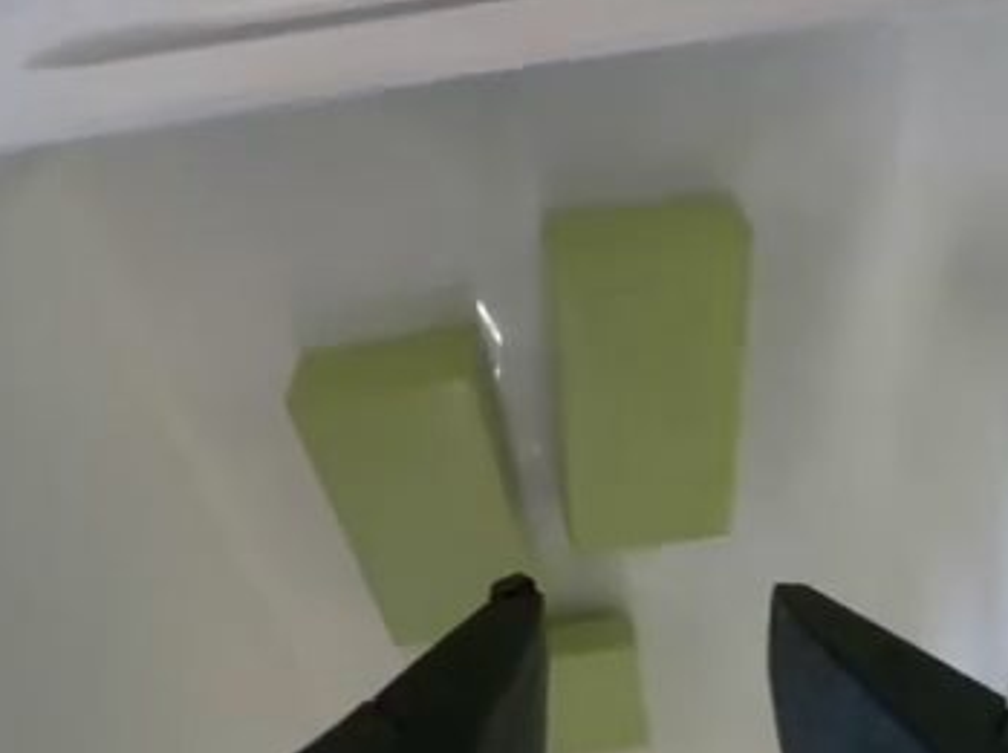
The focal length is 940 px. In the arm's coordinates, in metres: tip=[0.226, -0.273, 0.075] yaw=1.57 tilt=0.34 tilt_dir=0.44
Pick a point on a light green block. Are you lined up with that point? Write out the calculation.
Light green block: pixel (599, 699)
Going straight down, the gripper lands at: (589, 372)
Gap right in the picture: about 0.002 m
Gap up in the picture: about -0.083 m
Picture right, in the arm's axes = (cos(yaw), sin(yaw)) = (cos(1.57), sin(1.57)) = (0.001, 1.000)
Picture up, in the arm's axes = (-sin(yaw), cos(yaw)) = (-1.000, 0.001)
Move = gap right * picture right + gap up * picture up = 0.002 * (0.001, 1.000) + (-0.083) * (-1.000, 0.001) = (0.083, 0.002) m
Goal = tip + move = (0.226, -0.273) + (0.083, 0.002) = (0.309, -0.271) m
Length of the move = sqrt(0.083^2 + 0.002^2) = 0.083 m
Lined up (within 0.02 m)? 0.083 >= 0.02, so no
